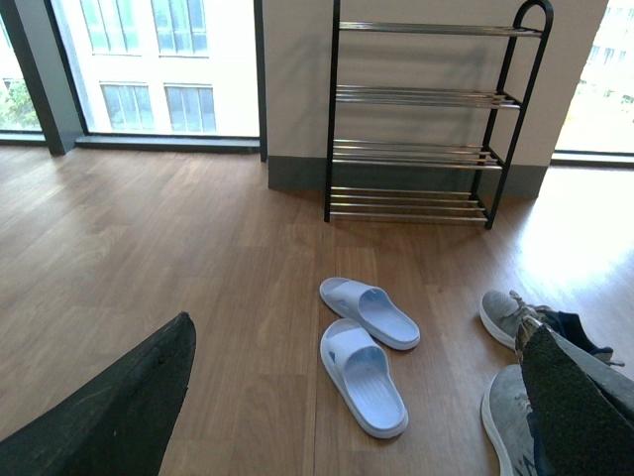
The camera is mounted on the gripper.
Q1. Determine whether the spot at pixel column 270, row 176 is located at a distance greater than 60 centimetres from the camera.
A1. Yep

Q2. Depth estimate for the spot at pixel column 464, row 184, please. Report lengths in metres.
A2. Roughly 1.357 metres

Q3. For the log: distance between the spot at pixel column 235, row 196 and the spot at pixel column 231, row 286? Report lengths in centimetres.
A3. Roughly 49.5 centimetres

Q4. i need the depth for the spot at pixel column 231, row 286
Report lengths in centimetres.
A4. Roughly 90.7 centimetres

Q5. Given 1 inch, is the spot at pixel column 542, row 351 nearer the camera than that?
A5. Nope

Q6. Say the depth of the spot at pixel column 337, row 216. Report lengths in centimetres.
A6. Roughly 121.2 centimetres

